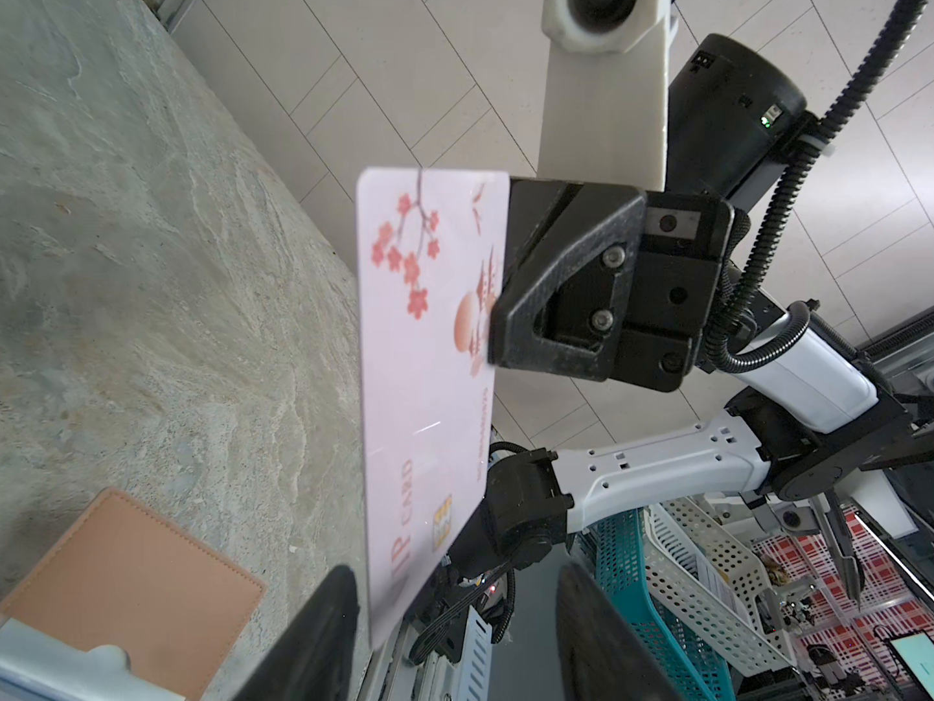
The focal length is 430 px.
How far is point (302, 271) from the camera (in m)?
0.543
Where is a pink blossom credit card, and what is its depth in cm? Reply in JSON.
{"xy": [431, 216], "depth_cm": 7.6}
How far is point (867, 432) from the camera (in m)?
0.347
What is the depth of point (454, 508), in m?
0.111
